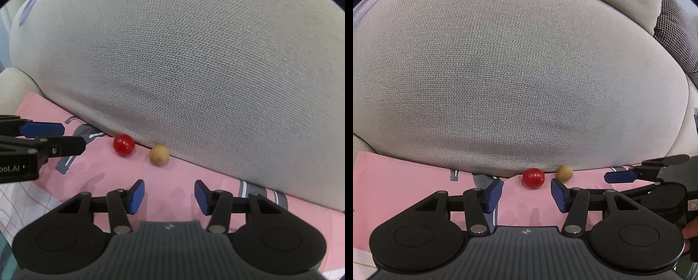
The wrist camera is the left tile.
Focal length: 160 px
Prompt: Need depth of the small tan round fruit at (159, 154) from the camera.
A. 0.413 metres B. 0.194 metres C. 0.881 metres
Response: B.

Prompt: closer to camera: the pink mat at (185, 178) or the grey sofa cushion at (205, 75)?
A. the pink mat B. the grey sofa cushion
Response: B.

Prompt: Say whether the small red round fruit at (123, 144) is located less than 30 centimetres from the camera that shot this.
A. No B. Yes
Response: B.

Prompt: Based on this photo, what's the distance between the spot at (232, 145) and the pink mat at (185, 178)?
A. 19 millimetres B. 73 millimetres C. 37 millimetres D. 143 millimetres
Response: B.

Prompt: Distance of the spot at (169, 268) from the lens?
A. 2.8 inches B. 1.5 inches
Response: B.

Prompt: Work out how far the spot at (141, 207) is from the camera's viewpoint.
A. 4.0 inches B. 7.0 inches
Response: B.

